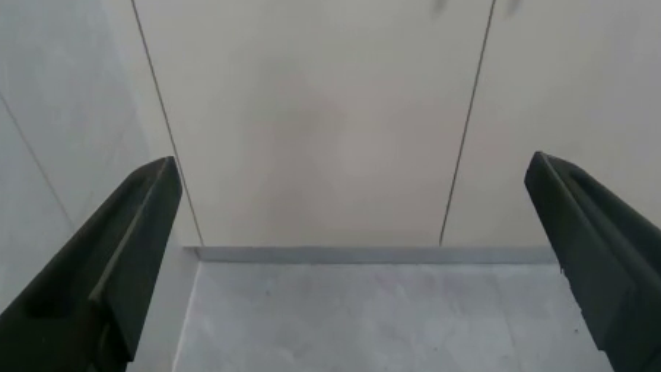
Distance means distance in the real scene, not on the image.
[INFO] the spot at pixel 555,295 / the spot at pixel 375,132 distance: 48.8 cm
[INFO] the spot at pixel 375,132 depth (from camera): 61.2 cm
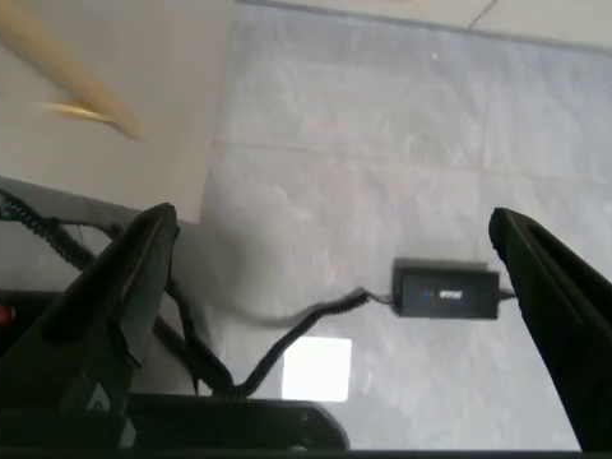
[INFO] the spot at pixel 369,225 / the spot at pixel 273,380 distance: 36.2 cm
[INFO] the spot at pixel 109,211 depth (from camera): 73.9 cm
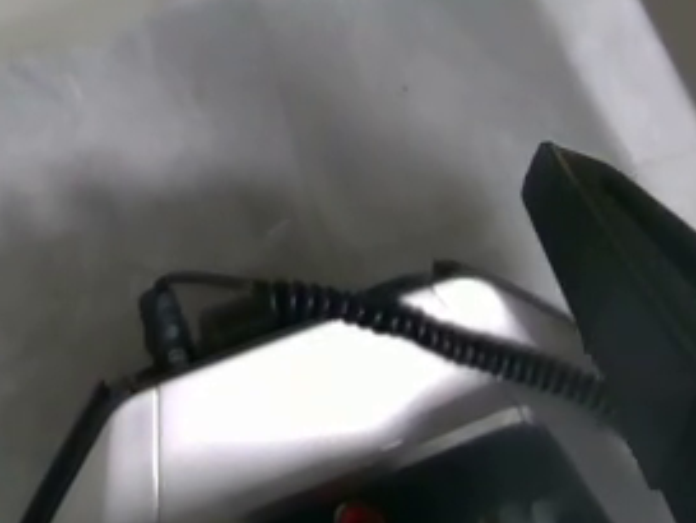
[INFO] the spot at pixel 286,243 / the spot at pixel 523,386 distance: 25.6 cm
[INFO] the spot at pixel 159,123 depth (from camera): 66.7 cm
